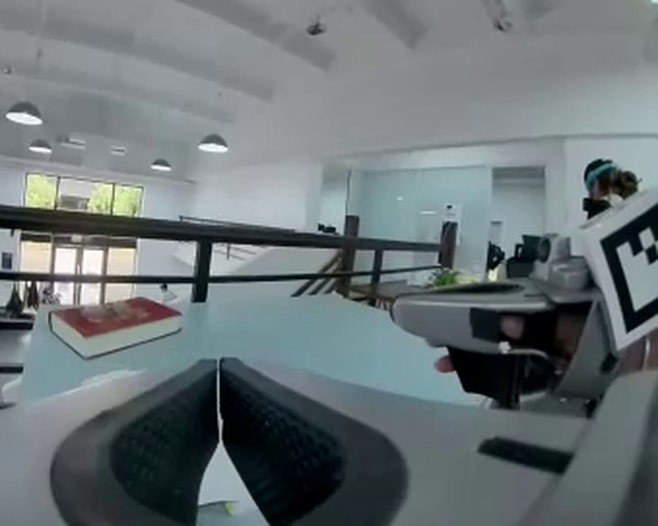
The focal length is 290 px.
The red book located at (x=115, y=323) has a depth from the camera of fifty centimetres.
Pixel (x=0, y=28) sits one hundred thirty-nine centimetres from the camera.
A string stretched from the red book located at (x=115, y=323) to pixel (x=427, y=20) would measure four hundred thirty-seven centimetres.
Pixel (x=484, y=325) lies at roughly eighteen centimetres from the camera.
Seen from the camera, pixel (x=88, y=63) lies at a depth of two hundred eighty-seven centimetres.
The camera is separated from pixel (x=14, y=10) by one hundred thirty-nine centimetres.
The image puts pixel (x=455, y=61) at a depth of three hundred forty-seven centimetres.
